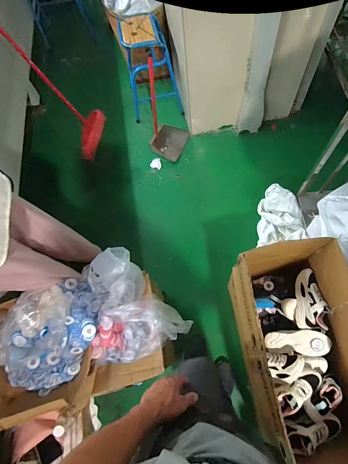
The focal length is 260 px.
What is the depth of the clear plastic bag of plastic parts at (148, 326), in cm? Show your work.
Endpoints: (92, 358), (192, 321)
True size ≈ 40.9 cm
Size in the image = √((192 - 92)² + (358 - 321)²) = 107 px
Depth = focal length × true size / size in the image = 260 × 40.9 / 107 = 99.4 cm
